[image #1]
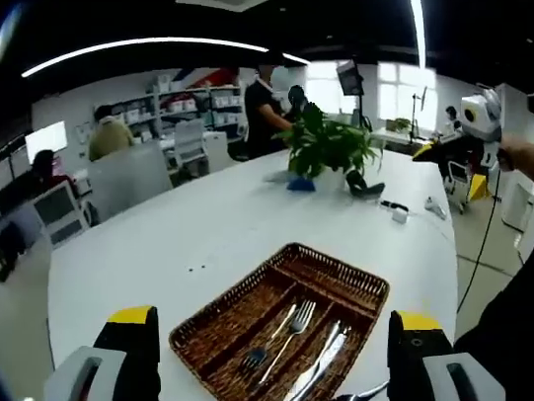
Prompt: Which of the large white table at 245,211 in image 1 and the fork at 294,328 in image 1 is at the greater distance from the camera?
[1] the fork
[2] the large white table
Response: [2] the large white table

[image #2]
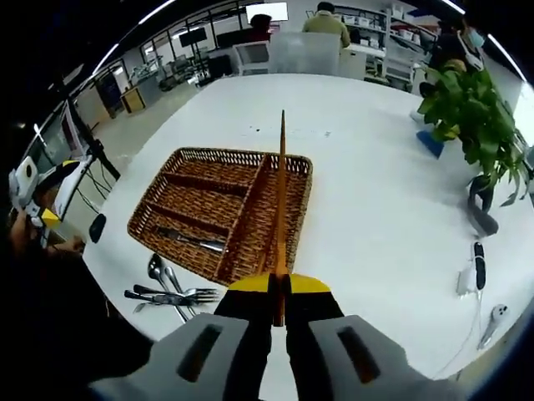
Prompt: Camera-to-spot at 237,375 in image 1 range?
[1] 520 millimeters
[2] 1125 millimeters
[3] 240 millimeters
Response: [3] 240 millimeters

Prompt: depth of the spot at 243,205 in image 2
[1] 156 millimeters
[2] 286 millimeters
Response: [2] 286 millimeters

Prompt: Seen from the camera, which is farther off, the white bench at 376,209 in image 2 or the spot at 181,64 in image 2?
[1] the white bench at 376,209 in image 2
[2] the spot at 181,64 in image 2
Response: [2] the spot at 181,64 in image 2

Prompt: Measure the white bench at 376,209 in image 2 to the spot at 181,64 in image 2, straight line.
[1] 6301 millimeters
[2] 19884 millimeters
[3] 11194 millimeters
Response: [1] 6301 millimeters

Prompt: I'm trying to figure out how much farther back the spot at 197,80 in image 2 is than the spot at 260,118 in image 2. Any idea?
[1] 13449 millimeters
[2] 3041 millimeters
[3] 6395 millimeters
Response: [2] 3041 millimeters

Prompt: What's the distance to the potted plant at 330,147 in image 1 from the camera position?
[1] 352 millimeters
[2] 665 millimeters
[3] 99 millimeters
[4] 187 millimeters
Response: [2] 665 millimeters

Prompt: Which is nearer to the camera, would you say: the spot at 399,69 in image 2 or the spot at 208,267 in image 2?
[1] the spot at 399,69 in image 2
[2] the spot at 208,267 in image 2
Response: [2] the spot at 208,267 in image 2

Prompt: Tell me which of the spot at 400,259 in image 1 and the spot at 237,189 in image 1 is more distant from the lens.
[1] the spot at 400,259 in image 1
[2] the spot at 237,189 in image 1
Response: [2] the spot at 237,189 in image 1

